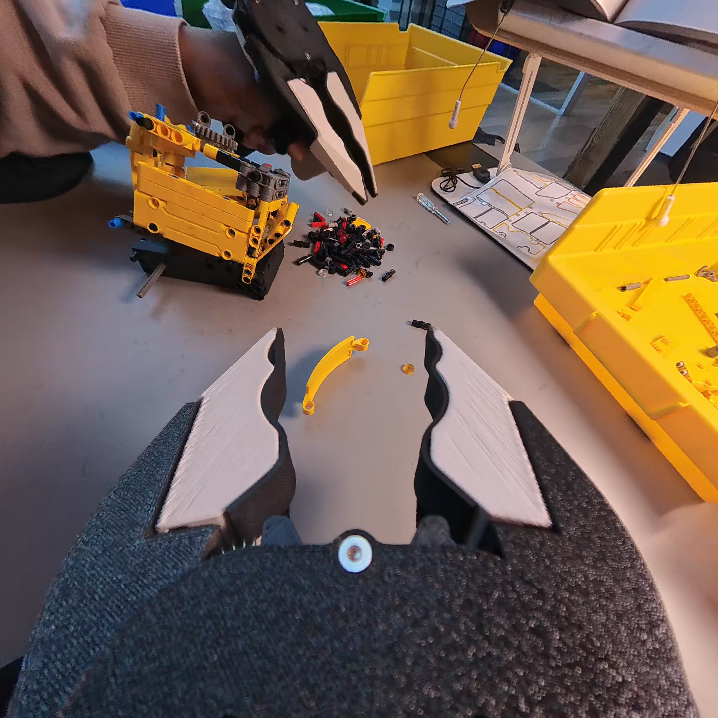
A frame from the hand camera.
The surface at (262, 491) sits 66 millimetres from the camera.
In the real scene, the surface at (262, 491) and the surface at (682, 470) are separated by 282 millimetres, point to point.
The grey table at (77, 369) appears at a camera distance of 199 millimetres.
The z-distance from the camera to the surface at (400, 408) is 212 millimetres.
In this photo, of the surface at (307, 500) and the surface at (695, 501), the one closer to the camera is the surface at (307, 500).
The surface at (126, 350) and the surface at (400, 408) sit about 197 millimetres from each other.
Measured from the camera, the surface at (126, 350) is 212 millimetres away.
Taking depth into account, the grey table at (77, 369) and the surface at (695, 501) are 417 millimetres apart.
